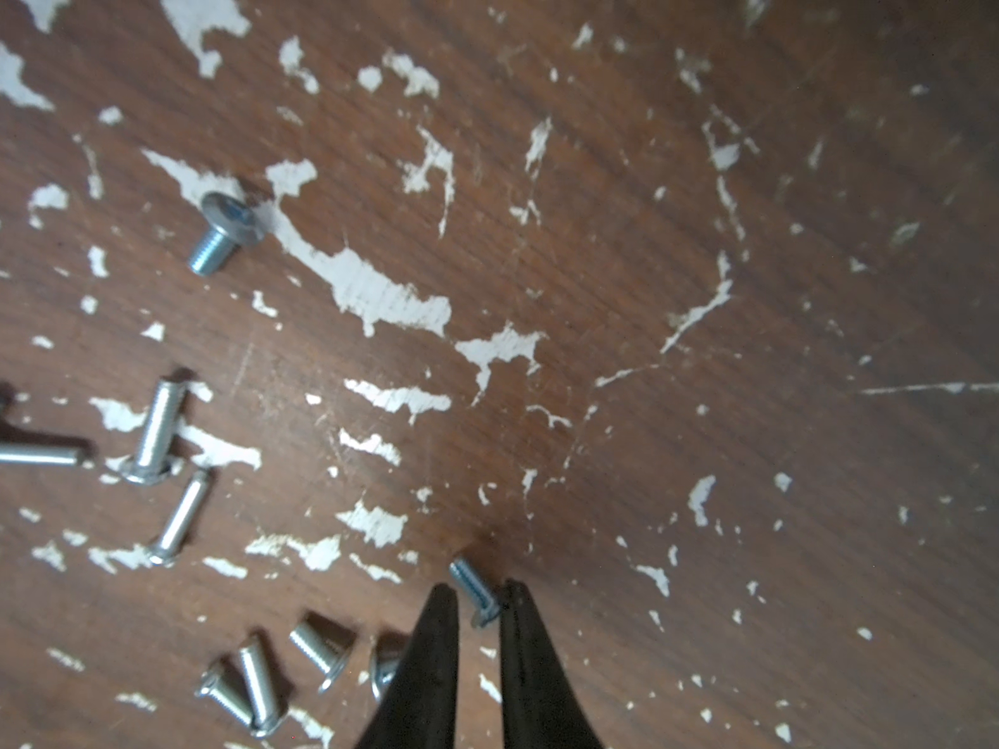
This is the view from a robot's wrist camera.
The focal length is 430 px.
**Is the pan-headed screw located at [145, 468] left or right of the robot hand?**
I'm going with left.

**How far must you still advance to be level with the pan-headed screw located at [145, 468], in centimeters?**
1.3 cm more.

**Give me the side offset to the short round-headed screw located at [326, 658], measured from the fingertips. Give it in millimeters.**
Something like 38 mm left.

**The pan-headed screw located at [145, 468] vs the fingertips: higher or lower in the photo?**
In the photo, the pan-headed screw located at [145, 468] appears higher than the fingertips.

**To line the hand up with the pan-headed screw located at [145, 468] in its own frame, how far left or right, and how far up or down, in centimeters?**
It's 7.5 cm left and 2.7 cm up.

